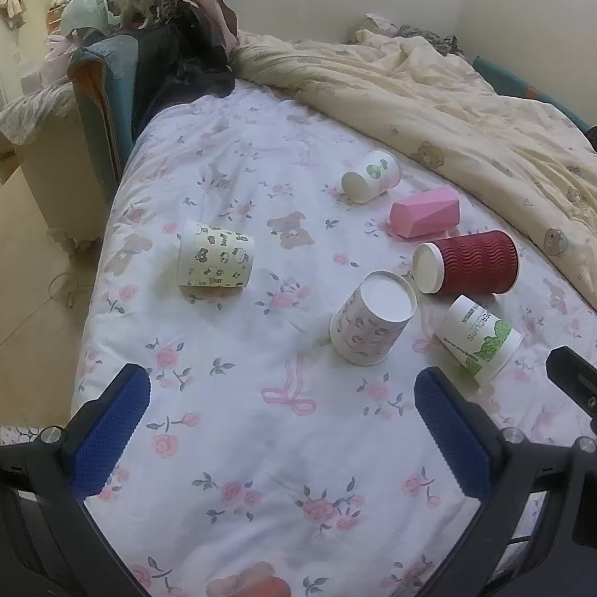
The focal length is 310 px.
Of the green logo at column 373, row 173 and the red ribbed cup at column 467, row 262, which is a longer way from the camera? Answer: The green logo.
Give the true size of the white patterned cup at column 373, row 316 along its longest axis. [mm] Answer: 91 mm.
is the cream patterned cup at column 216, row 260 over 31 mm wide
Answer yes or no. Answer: Yes.
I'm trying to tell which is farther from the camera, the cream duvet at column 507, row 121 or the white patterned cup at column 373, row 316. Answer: The cream duvet.
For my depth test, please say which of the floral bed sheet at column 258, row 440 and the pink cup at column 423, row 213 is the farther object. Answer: The pink cup.
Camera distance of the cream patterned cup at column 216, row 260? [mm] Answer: 282 mm.
